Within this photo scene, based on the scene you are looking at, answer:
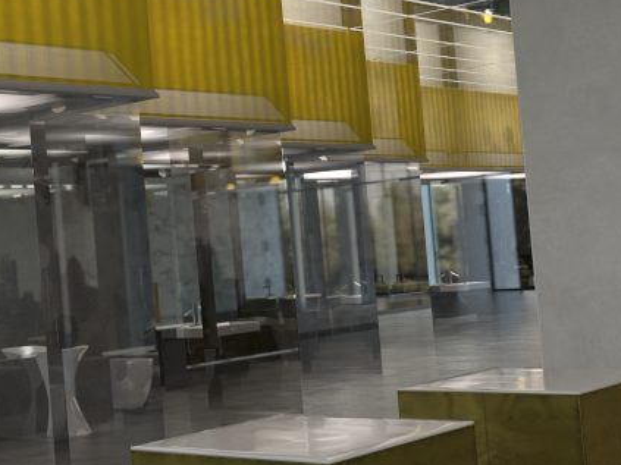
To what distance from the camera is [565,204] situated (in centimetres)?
1228

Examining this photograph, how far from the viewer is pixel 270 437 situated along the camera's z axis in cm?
735

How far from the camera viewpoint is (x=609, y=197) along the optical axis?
12.1m

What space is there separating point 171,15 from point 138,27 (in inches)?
121

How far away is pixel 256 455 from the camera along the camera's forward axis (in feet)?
22.0

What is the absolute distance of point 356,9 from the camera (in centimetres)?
2054

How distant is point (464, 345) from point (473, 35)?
6871 mm

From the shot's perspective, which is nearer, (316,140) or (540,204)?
(540,204)

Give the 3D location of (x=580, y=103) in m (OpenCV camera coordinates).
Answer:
(2.26, -1.14, 12.18)

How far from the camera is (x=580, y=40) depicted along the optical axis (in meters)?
12.2

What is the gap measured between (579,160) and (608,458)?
3.62 m

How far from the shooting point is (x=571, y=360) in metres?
12.3

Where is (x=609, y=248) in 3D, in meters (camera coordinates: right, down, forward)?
(2.47, 0.14, 12.09)

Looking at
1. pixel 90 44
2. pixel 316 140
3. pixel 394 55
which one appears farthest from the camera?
pixel 394 55

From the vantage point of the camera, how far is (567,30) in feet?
40.1

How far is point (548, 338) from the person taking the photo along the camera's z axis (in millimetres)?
12400

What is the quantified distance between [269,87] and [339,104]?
4667mm

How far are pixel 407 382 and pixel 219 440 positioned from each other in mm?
14108

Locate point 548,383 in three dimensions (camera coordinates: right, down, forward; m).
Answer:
(1.57, 1.06, 9.60)

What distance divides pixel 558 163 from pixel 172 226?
10.3 meters

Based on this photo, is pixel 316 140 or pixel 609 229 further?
pixel 316 140

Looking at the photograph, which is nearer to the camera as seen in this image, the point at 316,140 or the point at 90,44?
the point at 90,44

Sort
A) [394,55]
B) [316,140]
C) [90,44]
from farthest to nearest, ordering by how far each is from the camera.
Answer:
[394,55], [316,140], [90,44]
